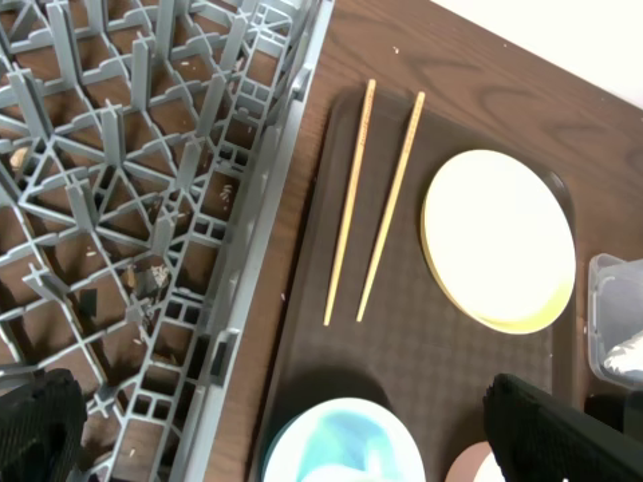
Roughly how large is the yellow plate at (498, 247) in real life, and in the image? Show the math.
Real size ≈ 18.6 cm
Opposite edges: (455, 157), (540, 328)
Apparent size = √((540 - 455)² + (328 - 157)²) = 191 px
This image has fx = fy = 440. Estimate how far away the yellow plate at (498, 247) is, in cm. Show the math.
Depth = focal length · real size / apparent size = 440 · 18.6 / 191 = 42.8 cm
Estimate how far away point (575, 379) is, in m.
0.433
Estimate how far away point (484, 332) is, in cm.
41.1
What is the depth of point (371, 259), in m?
0.389
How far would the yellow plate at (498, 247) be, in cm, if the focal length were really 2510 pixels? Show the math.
Depth = focal length · real size / apparent size = 2510 · 18.6 / 191 = 244.4 cm
